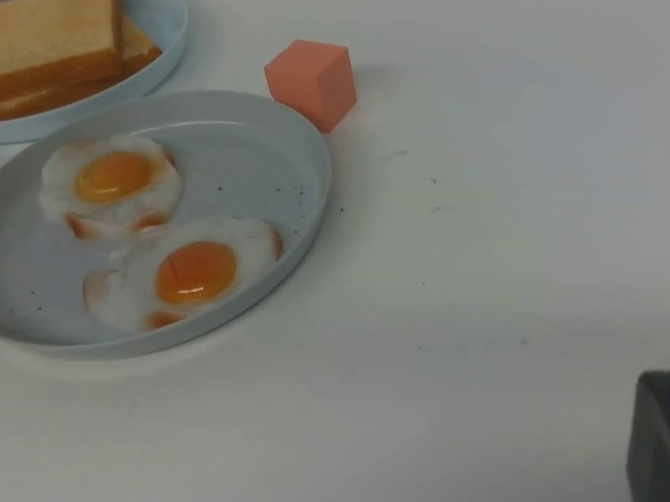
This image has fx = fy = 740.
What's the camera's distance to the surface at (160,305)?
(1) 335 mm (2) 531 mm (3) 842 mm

1

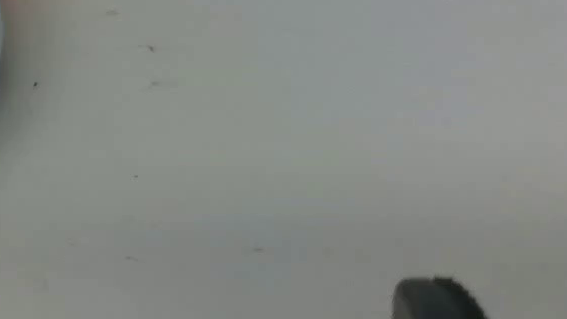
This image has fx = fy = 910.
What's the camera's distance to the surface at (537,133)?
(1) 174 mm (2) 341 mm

2

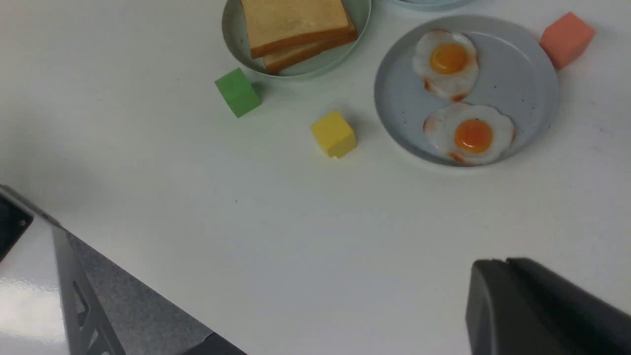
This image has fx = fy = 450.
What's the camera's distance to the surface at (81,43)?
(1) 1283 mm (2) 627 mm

2

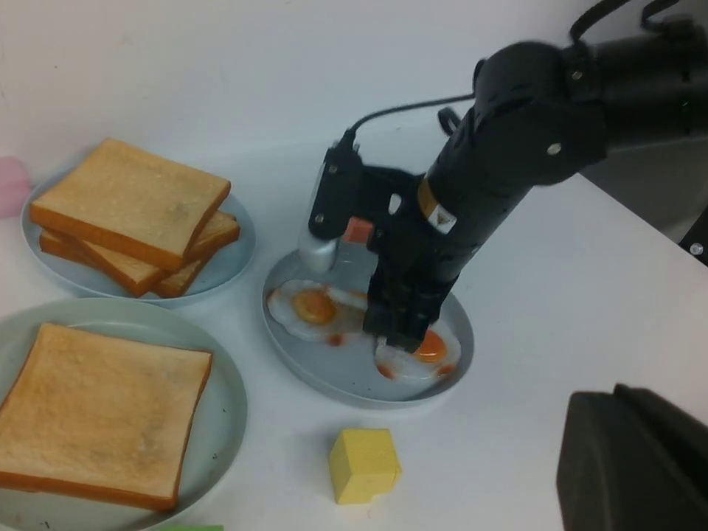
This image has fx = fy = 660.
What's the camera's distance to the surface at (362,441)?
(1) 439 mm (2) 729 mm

1

